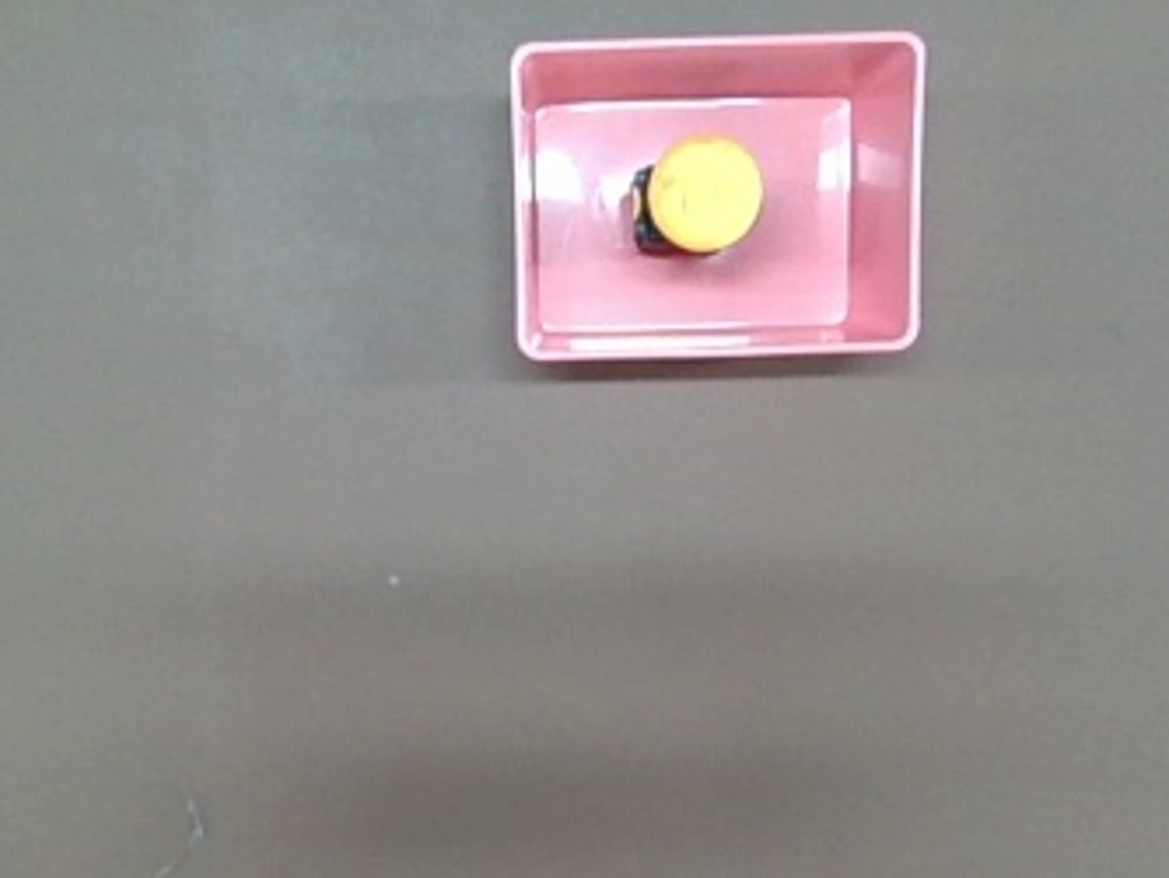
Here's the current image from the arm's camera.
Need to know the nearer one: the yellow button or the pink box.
the yellow button
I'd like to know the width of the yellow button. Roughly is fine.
around 0.04 metres
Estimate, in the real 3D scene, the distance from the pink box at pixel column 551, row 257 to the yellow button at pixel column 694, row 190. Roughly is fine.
around 0.10 metres
